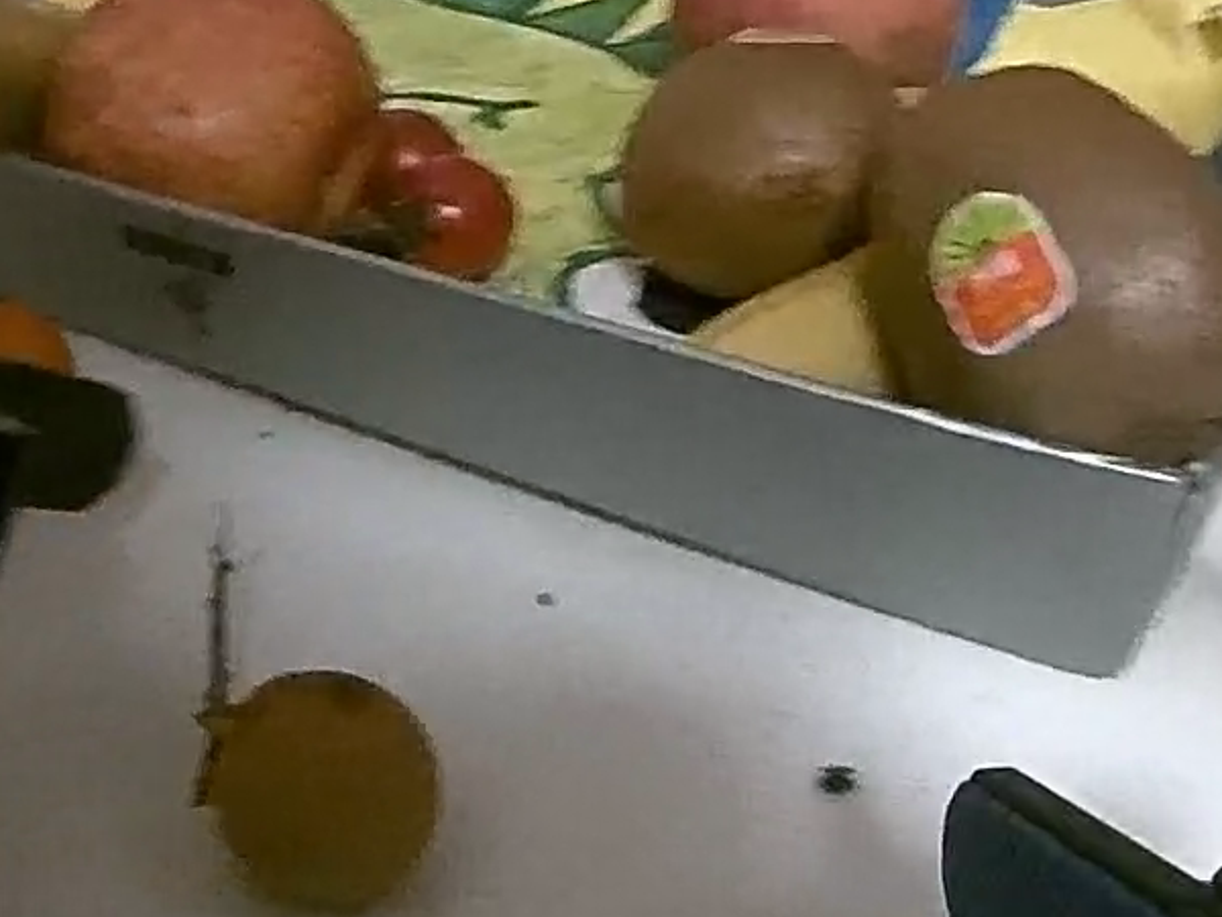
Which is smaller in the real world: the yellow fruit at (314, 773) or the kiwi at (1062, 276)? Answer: the yellow fruit
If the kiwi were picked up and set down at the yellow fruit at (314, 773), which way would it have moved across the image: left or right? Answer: left
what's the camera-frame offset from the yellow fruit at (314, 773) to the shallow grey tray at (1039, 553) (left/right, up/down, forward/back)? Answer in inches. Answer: right by 3.8 inches, up by 0.9 inches, forward by 1.0 inches
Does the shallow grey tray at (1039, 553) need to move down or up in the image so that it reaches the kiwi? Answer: up
